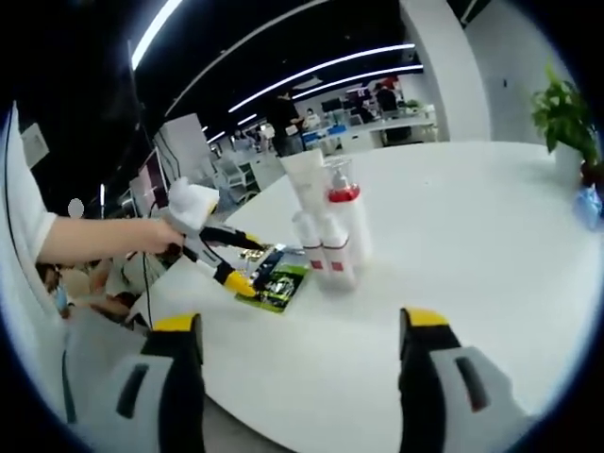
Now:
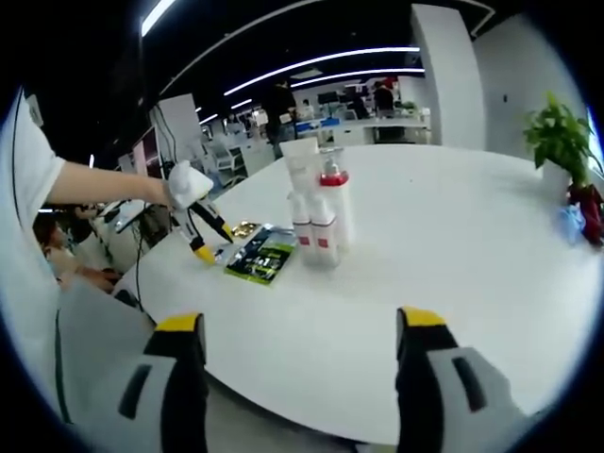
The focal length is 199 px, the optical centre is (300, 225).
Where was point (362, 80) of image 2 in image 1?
[364, 84]
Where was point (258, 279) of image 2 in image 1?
[270, 307]
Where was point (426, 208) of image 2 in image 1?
[444, 212]
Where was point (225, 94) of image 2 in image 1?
[229, 111]
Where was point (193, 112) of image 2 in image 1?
[200, 132]
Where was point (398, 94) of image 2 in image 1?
[400, 94]
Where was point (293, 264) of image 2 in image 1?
[306, 289]
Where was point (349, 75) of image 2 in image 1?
[350, 79]
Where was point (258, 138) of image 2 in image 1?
[266, 152]
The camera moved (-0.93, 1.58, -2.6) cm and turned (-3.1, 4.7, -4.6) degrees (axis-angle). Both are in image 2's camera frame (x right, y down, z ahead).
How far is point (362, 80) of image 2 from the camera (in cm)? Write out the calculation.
In image 1: (364, 84)
Lens distortion: too large to triangulate
Depth ≈ 398.3 cm
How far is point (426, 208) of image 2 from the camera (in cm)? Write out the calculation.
In image 1: (444, 212)
Lens distortion: too large to triangulate
Depth ≈ 37.3 cm
